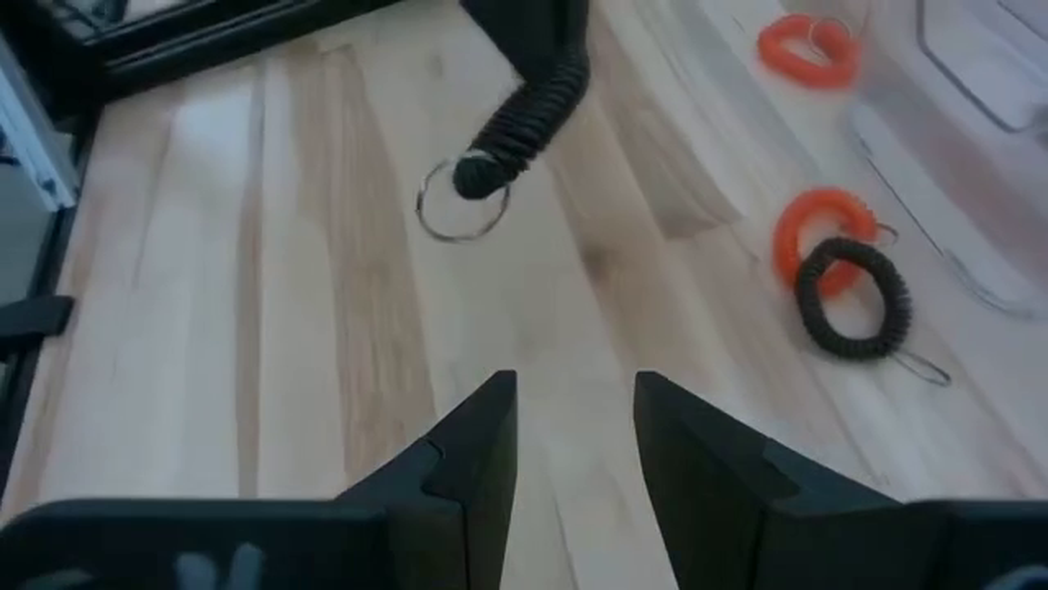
To grasp the black coil located at x=853, y=349, the gripper must open about 1.8 inches.
The black spring keychain located at x=521, y=128 appears at a camera distance of 5.4 inches.
The distance from the black spring keychain located at x=521, y=128 to the black coil located at x=853, y=349 is 6.8 inches.
